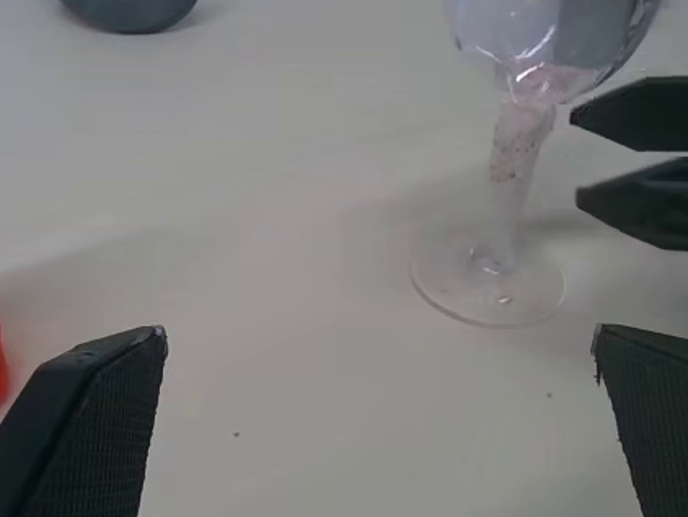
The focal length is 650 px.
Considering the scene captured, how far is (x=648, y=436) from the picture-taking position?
0.291 ft

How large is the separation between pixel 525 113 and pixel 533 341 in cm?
9.3

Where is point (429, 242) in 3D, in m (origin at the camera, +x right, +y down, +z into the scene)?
(0.041, -0.008, 0.309)

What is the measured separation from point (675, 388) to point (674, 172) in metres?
0.122

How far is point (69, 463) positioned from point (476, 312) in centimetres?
22.2

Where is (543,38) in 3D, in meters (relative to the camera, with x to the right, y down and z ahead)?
(0.059, -0.065, 0.193)

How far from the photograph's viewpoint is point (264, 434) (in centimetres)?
22.1

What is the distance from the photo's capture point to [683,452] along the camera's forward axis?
79 millimetres

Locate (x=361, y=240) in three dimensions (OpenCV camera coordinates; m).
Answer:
(0.009, -0.008, 0.310)

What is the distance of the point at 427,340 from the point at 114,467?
192 mm

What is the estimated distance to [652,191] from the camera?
0.184 metres

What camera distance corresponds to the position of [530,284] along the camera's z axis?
0.943ft

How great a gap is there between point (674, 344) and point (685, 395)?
0.034 ft

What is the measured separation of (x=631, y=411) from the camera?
3.70 inches

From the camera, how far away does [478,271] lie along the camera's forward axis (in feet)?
0.962

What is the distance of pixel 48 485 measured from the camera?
6.1cm

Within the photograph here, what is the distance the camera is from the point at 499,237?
0.922 ft

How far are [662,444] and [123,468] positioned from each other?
0.072 metres
